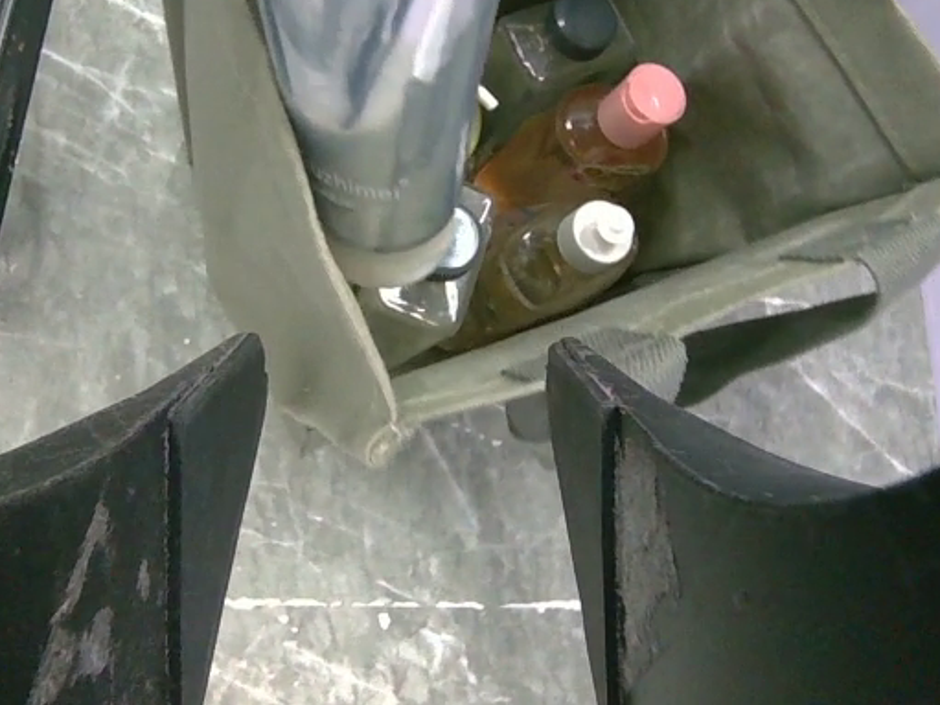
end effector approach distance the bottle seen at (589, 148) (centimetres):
19
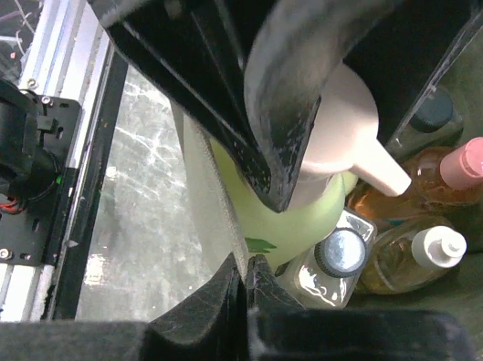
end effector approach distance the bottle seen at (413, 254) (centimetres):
7
